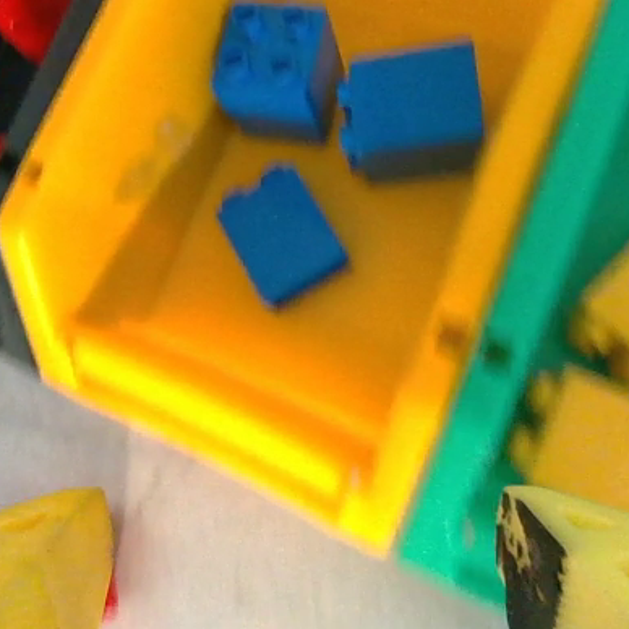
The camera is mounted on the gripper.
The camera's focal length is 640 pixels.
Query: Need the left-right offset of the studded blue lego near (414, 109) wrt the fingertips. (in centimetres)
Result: The sideways correction needed to align the end effector with the studded blue lego near (414, 109) is 3.5 centimeters to the right.
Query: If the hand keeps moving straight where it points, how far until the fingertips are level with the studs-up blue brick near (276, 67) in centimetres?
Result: Along the gripper's pointing direction, the studs-up blue brick near (276, 67) lies ahead of the fingertips by 13.7 centimeters.
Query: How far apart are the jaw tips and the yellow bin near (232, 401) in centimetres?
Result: Distance from the claw tips to the yellow bin near (232, 401) is estimated at 8.5 centimeters.
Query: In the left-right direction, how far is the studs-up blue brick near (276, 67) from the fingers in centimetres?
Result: In the left-right direction, the studs-up blue brick near (276, 67) is displaced from the claw by 0.7 centimeters to the left.
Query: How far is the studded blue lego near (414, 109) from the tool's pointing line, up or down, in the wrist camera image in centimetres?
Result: For the arm to point straight at the studded blue lego near (414, 109), its up/down shift in the gripper's own frame is 3.4 centimeters up.
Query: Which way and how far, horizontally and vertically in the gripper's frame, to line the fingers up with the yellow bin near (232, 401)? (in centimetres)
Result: The in-plane displacement from the gripper axis to the yellow bin near (232, 401) amounts to 1.8 centimeters to the left and 3.5 centimeters down.
